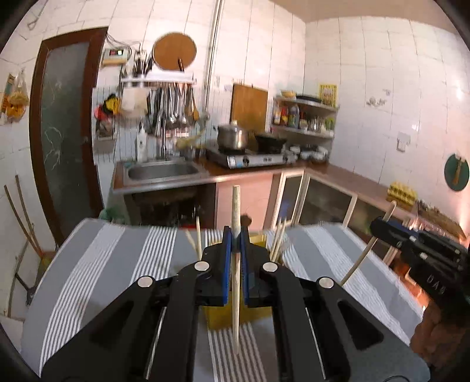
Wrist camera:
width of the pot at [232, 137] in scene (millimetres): 226
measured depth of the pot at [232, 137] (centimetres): 127
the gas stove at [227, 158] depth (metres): 1.18
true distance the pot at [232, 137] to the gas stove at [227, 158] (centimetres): 20
